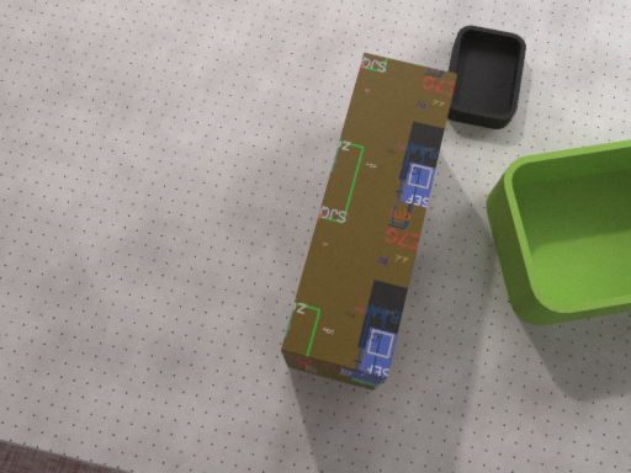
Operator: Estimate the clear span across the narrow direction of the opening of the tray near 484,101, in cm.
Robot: 6.1
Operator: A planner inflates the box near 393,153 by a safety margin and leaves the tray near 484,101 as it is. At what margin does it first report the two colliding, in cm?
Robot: 2.8
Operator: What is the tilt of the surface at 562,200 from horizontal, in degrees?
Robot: 0
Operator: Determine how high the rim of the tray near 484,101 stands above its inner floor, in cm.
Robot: 1.7
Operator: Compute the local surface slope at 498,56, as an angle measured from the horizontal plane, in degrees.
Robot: 0
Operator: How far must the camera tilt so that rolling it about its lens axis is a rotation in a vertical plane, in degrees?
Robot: 73
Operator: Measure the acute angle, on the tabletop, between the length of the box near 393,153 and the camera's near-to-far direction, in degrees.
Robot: 15
